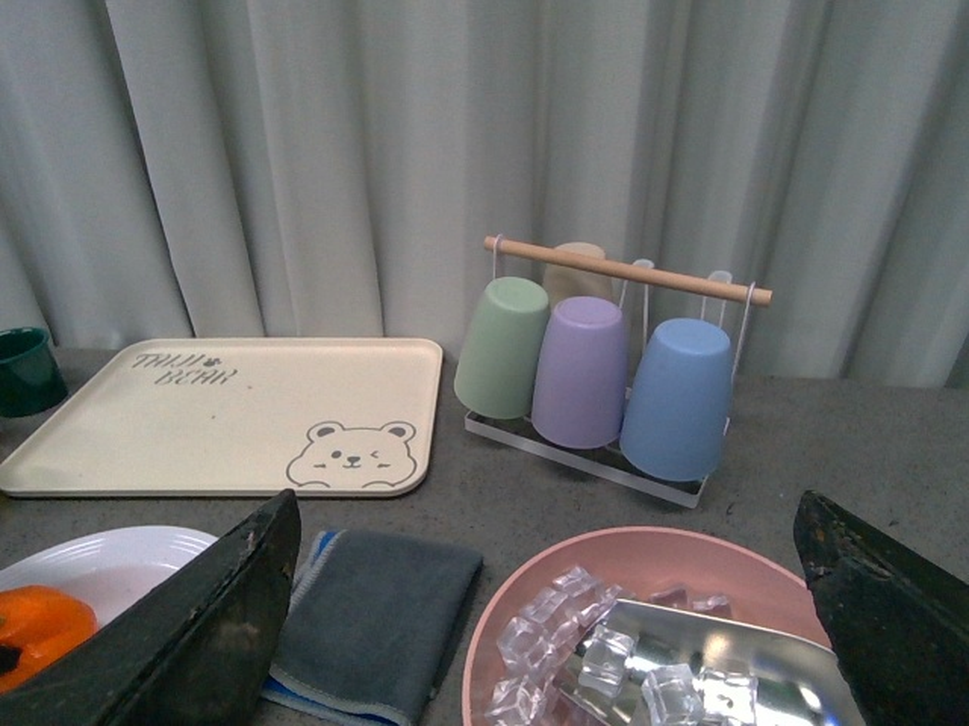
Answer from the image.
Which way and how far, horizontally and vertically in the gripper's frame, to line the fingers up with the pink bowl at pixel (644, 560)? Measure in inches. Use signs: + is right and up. [3.3, -7.9]
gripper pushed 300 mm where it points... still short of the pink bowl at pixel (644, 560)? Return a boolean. false
